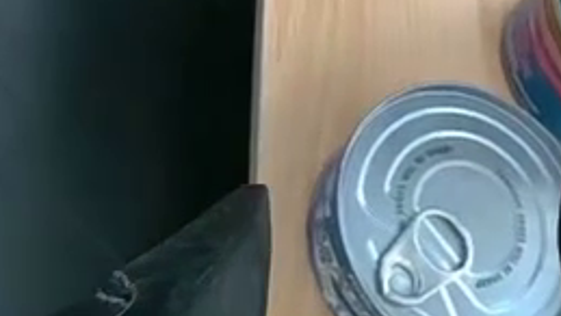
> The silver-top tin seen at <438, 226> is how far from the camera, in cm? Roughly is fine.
20 centimeters
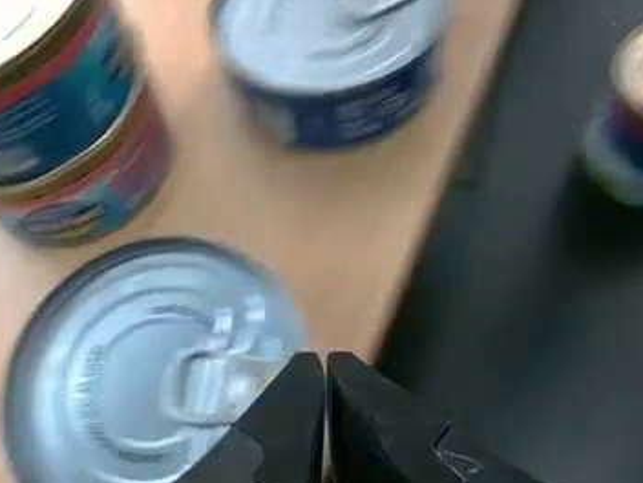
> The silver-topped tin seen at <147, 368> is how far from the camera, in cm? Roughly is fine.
15 centimeters
